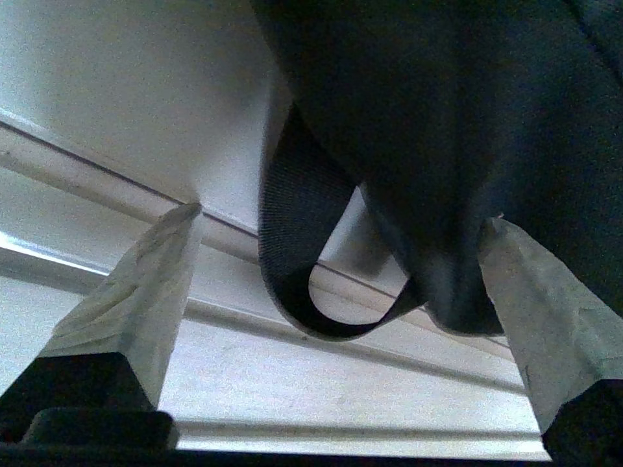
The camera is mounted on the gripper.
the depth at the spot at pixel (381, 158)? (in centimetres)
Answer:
Depth: 15.9 centimetres.
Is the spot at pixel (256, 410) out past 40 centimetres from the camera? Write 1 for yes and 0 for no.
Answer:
0
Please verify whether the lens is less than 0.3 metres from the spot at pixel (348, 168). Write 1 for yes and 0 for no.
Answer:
1
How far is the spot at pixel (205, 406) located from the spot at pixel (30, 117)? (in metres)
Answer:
Close to 0.112 metres.
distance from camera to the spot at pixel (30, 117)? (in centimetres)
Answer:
Around 11.1 centimetres.
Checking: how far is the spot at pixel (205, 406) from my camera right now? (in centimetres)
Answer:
I'd say 15.5 centimetres.
